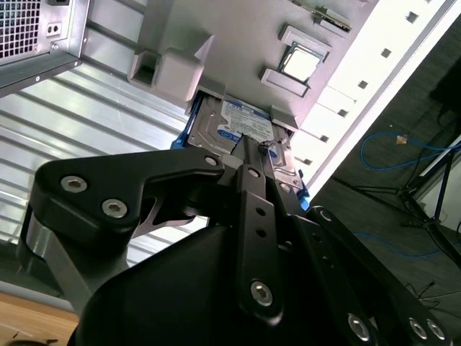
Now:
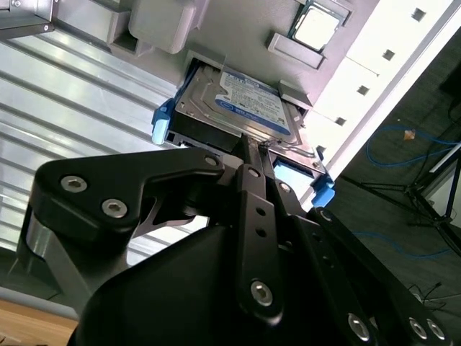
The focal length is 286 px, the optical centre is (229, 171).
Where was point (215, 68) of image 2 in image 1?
[217, 98]
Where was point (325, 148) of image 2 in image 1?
[312, 161]
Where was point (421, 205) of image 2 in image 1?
[412, 207]
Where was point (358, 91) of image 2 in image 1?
[338, 113]
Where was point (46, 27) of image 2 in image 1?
[76, 62]
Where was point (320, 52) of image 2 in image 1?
[305, 83]
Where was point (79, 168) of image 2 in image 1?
on the gripper
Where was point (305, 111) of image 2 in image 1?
[292, 133]
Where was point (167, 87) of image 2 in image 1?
[175, 110]
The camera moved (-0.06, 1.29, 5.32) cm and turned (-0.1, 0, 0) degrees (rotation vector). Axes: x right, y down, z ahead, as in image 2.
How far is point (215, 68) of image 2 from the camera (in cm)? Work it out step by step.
Same point in image 1: (217, 98)
Lens distortion: small
Corrected for the turn = (217, 98) rotated by (0.1, 0, 0) degrees = (217, 97)
Parallax in y = 97 - 68 = 29 px
Pixels from centre = 97 - 171 = -74 px
Depth = (focal length * move down - pixels from centre * move ahead) / parallax = (286 * 1.29 - (-74) * 5.32) / 29 = (368.94 - (-393.68)) / 29 = 762.62 / 29 = 26.3 cm
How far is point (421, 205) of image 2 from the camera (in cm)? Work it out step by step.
Same point in image 1: (412, 207)
Lens distortion: small
Corrected for the turn = (412, 207) rotated by (0.1, 0, 0) degrees = (412, 206)
Parallax in x = 412 - 421 = -9 px, too small to triangulate
Depth by eye: about 109.3 cm
